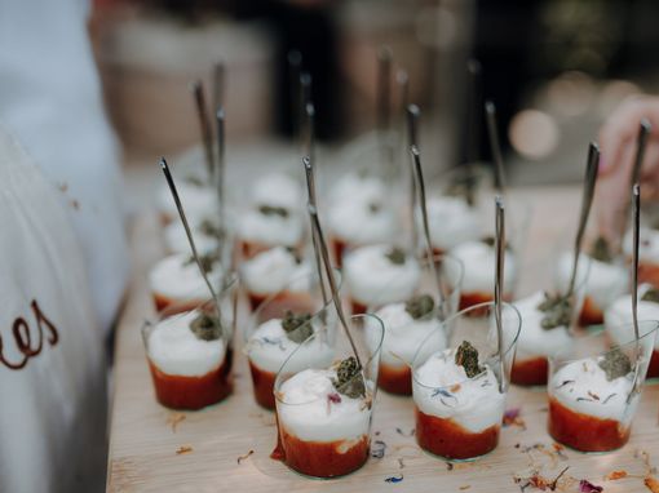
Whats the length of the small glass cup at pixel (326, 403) 6.4 centimeters
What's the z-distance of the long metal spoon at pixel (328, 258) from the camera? 43.1 centimeters
